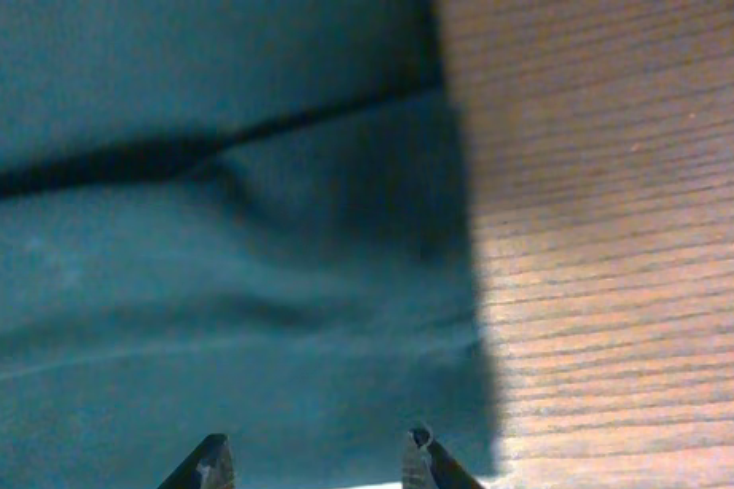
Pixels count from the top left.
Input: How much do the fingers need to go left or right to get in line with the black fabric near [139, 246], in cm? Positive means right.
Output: -5.5
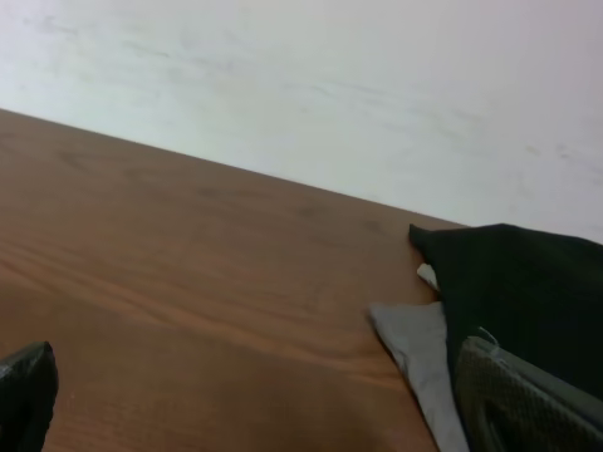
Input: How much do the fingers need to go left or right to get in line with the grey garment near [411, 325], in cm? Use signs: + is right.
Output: +13.8
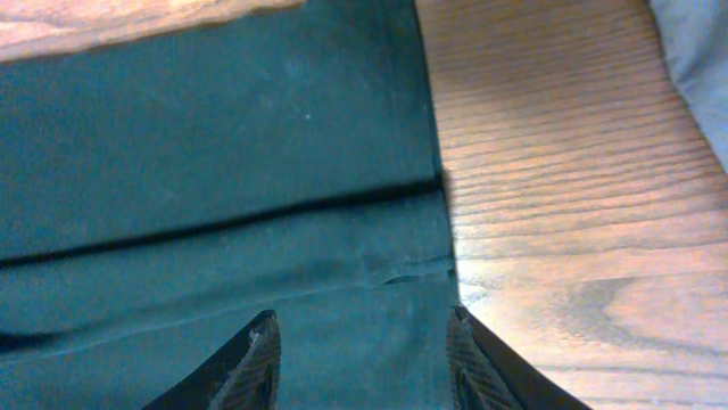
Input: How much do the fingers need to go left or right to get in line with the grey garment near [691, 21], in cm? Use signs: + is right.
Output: +15.0
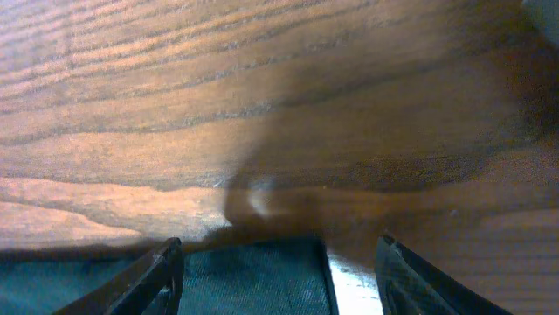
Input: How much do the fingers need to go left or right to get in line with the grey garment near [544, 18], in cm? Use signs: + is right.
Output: +7.8
